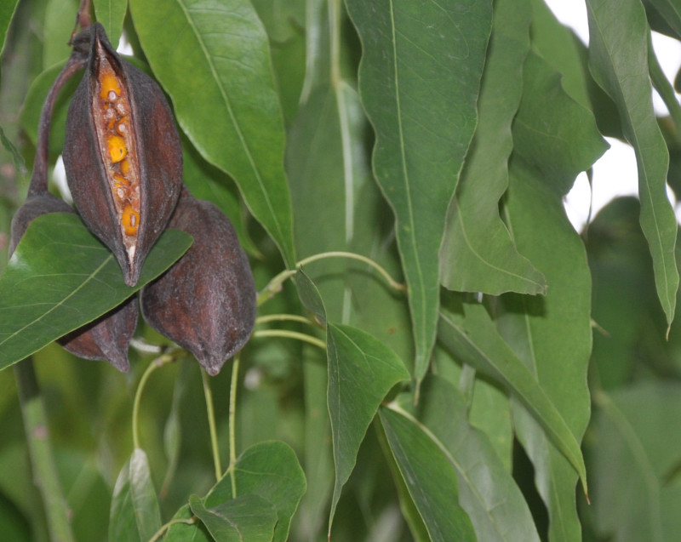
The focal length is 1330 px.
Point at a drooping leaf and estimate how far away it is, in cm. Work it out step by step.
Position in the image: (356, 393)
Opposite edges: (330, 531), (364, 332)
Size in pixels = √((364 − 330)² + (531 − 332)²) = 202 px
Physical size ≈ 5.1 cm
Depth = focal length × physical size ÷ size in pixels = 1330 × 5.1 ÷ 202 = 33.6 cm
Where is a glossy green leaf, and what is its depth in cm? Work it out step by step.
Position in the image: (551, 339)
Opposite edges: (535, 170), (566, 540)
Size in pixels = √((566 − 535)² + (540 − 170)²) = 371 px
Physical size ≈ 10.8 cm
Depth = focal length × physical size ÷ size in pixels = 1330 × 10.8 ÷ 371 = 38.7 cm
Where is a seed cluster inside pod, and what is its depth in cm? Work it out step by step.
Position in the image: (117, 146)
Opposite edges: (100, 44), (131, 264)
Size in pixels = √((131 − 100)² + (264 − 44)²) = 222 px
Physical size ≈ 5.4 cm
Depth = focal length × physical size ÷ size in pixels = 1330 × 5.4 ÷ 222 = 32.4 cm
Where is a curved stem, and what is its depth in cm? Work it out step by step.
Position in the image: (42, 453)
Opposite edges: (21, 361), (62, 541)
Size in pixels = √((62 − 21)² + (541 − 361)²) = 185 px
Physical size ≈ 5.6 cm
Depth = focal length × physical size ÷ size in pixels = 1330 × 5.6 ÷ 185 = 40.3 cm
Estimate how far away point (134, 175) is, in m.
0.326
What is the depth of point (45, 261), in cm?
32.9
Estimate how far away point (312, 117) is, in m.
0.462
